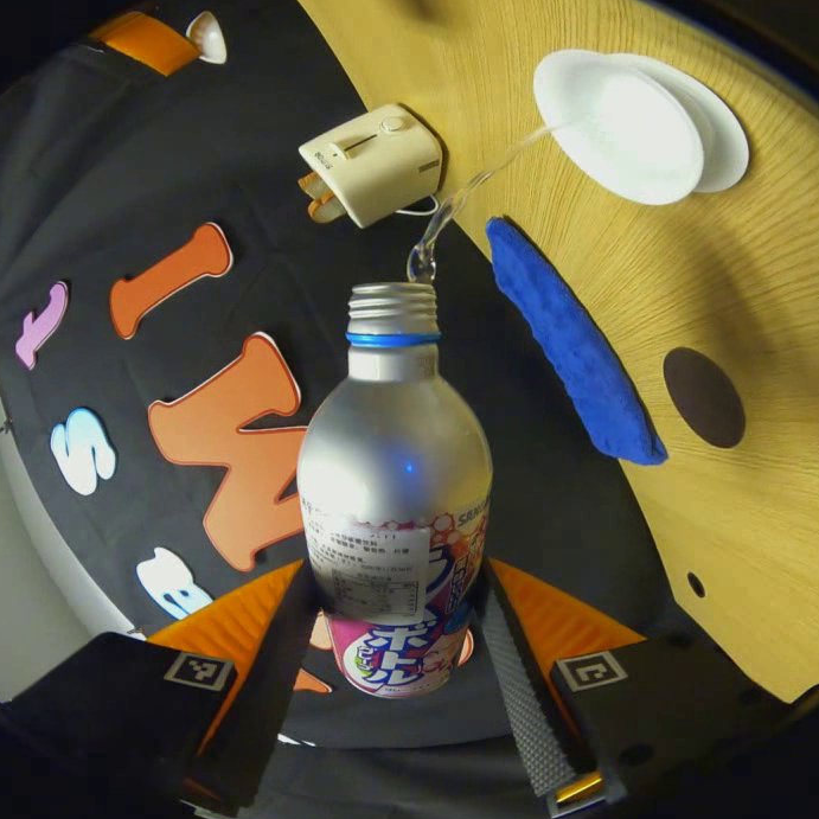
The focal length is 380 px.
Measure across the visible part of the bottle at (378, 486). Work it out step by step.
Real span ≈ 5.7 cm
Edge pixels: (296, 477), (488, 500)
Span in the image = sqrt((488 - 296)^2 + (500 - 477)^2) = 193 px
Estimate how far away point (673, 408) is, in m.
0.28
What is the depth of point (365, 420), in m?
0.10
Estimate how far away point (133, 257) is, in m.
0.56
